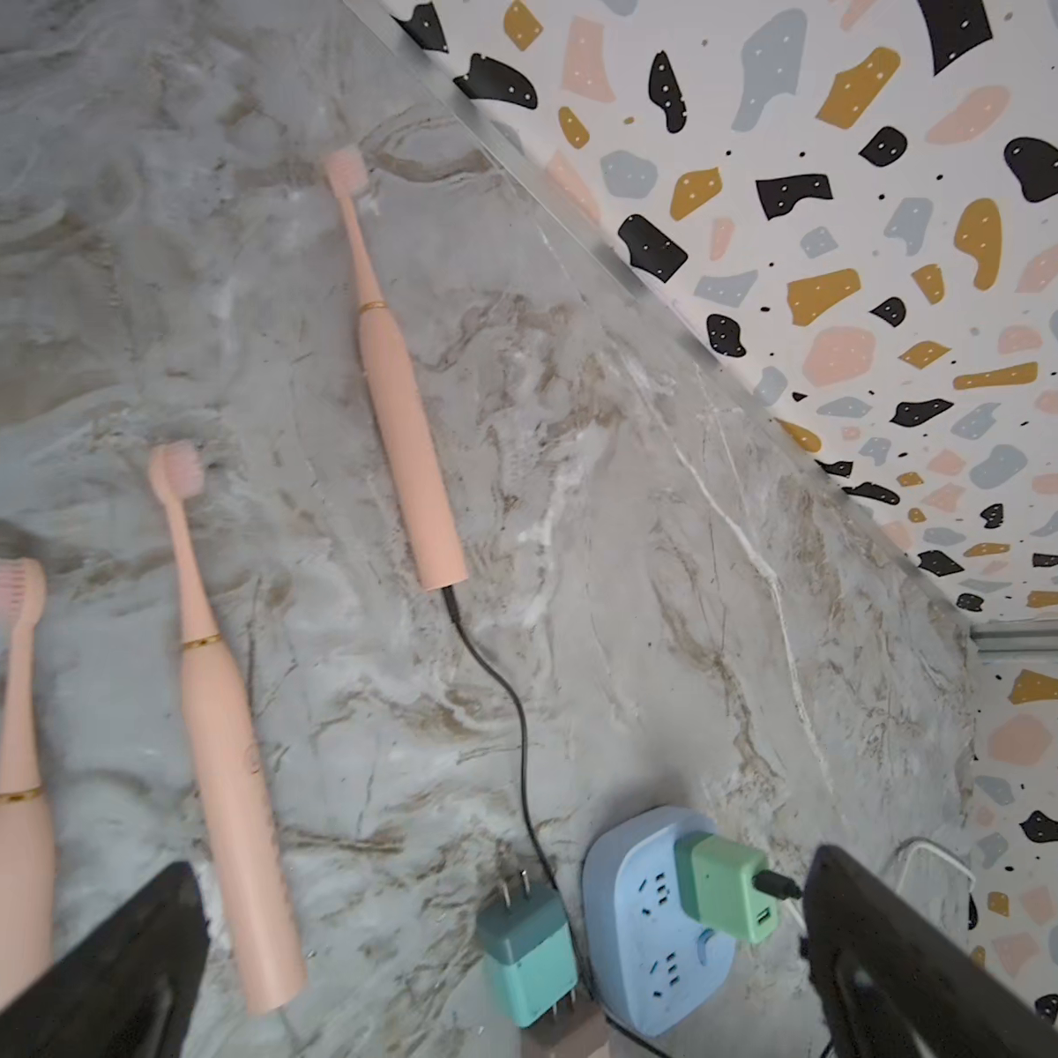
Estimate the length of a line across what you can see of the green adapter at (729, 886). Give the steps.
True size ≈ 4.8 cm
Edge pixels: (712, 929), (747, 845)
Apparent size = sqrt((747 - 712)^2 + (929 - 845)^2) = 91 px
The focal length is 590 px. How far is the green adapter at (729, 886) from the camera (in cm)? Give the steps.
Depth = focal length * true size / apparent size = 590 * 4.8 / 91 = 31.1 cm
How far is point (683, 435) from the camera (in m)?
0.447
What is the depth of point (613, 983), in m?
0.323
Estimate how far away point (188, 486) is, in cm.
23.6
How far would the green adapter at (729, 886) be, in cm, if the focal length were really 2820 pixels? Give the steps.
Depth = focal length * true size / apparent size = 2820 * 4.8 / 91 = 148.7 cm
